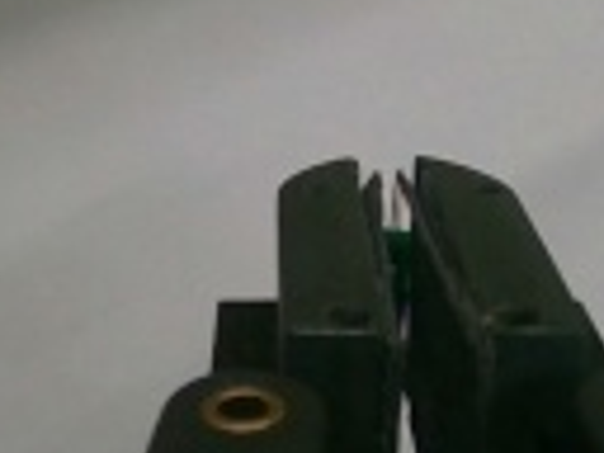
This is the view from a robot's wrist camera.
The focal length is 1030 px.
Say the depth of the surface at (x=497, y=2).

Approximately 22.3 centimetres.

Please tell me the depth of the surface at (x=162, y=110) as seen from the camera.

Approximately 19.2 centimetres.

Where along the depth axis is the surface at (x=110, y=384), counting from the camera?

Approximately 16.2 centimetres.

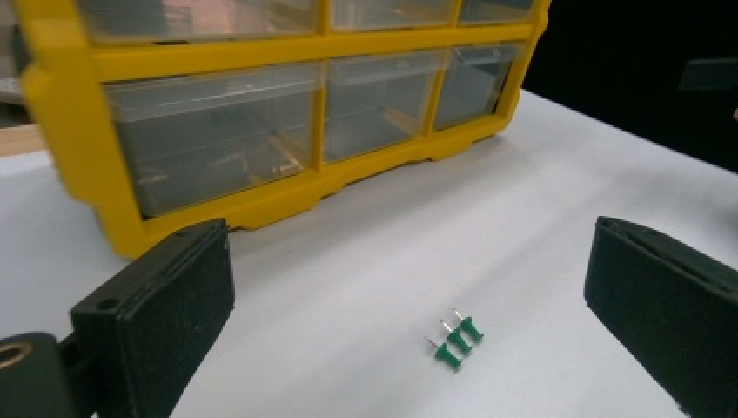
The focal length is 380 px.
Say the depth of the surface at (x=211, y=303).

Approximately 8.2 centimetres.

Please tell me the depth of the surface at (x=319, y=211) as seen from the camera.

Approximately 28.6 centimetres.

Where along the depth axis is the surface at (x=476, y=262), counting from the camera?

Approximately 26.4 centimetres.

